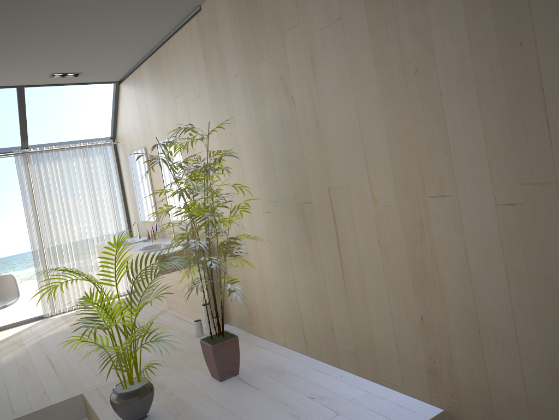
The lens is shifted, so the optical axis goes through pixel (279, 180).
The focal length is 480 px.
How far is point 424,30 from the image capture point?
2186mm

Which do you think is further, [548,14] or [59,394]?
[59,394]

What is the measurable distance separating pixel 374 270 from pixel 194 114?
239 cm

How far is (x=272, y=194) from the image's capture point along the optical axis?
11.4ft

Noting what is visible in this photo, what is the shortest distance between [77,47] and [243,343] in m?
3.05

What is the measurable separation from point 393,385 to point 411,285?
26.1 inches

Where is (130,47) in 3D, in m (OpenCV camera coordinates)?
(-1.46, -1.31, 4.75)

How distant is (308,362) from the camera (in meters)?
3.31

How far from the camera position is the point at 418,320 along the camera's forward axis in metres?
2.49

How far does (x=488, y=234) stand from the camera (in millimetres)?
2078

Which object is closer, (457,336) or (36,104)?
(457,336)

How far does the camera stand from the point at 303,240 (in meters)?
3.24

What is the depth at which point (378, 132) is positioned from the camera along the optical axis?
252cm

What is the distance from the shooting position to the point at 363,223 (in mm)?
2722

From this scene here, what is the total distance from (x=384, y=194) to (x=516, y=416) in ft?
3.80

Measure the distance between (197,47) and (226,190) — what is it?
1.24 m

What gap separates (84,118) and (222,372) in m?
14.3

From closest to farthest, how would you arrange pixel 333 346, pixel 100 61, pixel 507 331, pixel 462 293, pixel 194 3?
pixel 507 331 < pixel 462 293 < pixel 333 346 < pixel 194 3 < pixel 100 61

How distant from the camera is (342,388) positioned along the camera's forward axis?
112 inches

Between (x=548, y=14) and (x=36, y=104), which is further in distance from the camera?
(x=36, y=104)

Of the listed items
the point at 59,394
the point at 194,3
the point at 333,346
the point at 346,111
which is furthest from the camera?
the point at 194,3

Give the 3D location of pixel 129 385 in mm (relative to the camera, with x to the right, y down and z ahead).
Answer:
(-898, 1226, 2897)

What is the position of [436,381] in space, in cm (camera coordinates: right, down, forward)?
(80, 102, 245)
